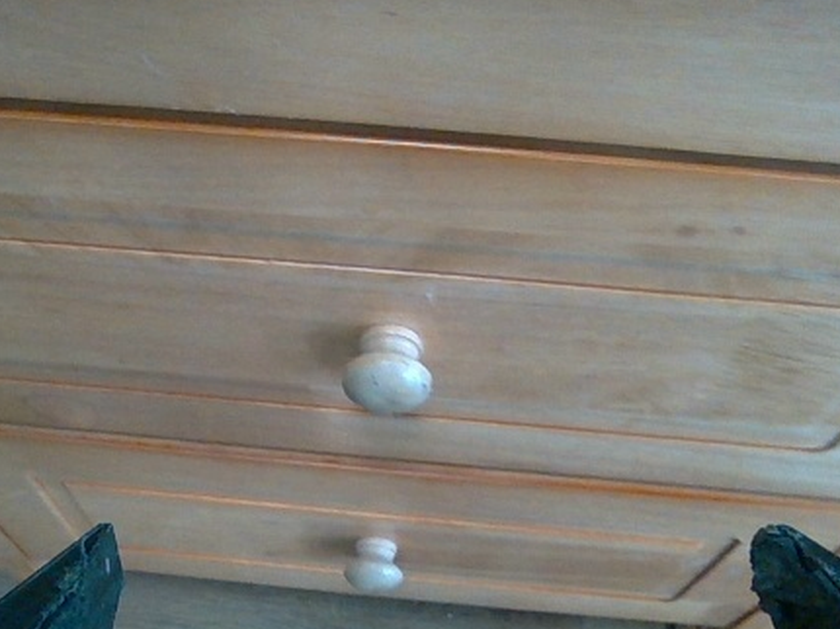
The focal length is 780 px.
Estimate the distance from the fingertips to the round knob near (387, 379). (in millimeters) Tell me briefly. roughly 116mm
Is the wide light-brown wooden drawer near (487, 538) beyond where the jaws end up after a 100mm advance along their pointing direction? Answer yes or no. Yes
Work out how far left or right the wide light-brown wooden drawer near (487, 538) is from the claw. (in millimeters) Reply in plain English. 44mm to the right to line up with the wide light-brown wooden drawer near (487, 538).
